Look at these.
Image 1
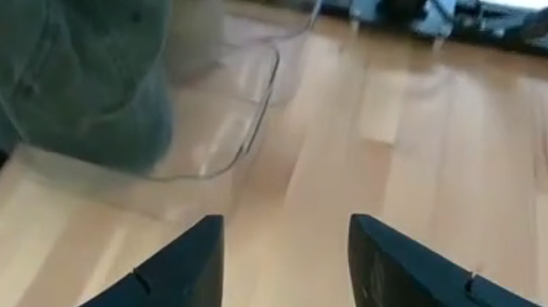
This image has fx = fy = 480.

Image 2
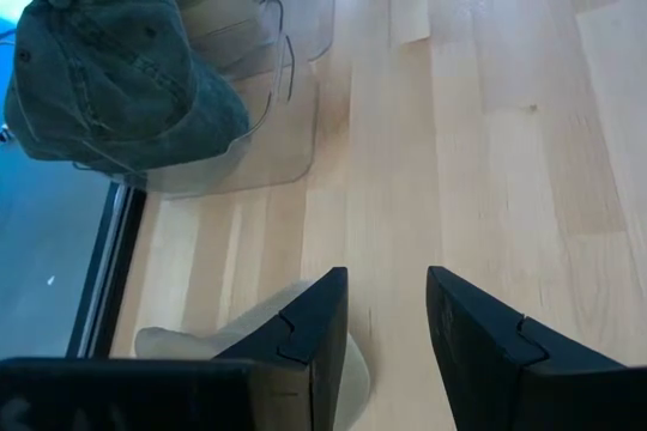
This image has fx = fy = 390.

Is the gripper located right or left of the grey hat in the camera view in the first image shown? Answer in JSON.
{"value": "right"}
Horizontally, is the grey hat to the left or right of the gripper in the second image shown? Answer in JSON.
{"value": "left"}
